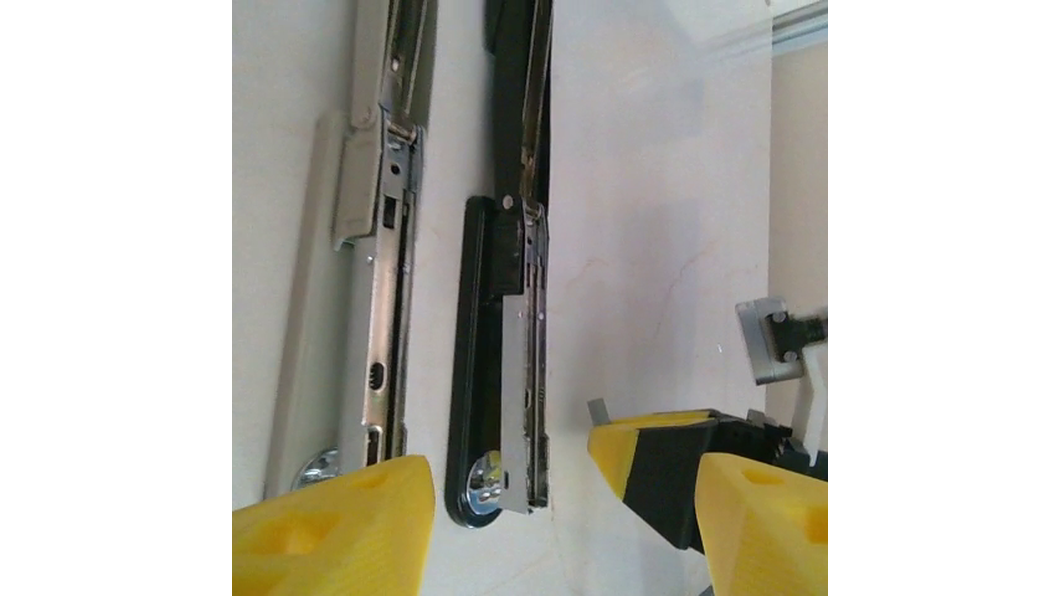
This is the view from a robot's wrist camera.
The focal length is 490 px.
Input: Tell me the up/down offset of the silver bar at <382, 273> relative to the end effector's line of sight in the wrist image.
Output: 0.3 in up
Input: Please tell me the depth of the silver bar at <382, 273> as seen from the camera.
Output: roughly 6.4 in
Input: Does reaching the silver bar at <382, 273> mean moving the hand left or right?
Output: left
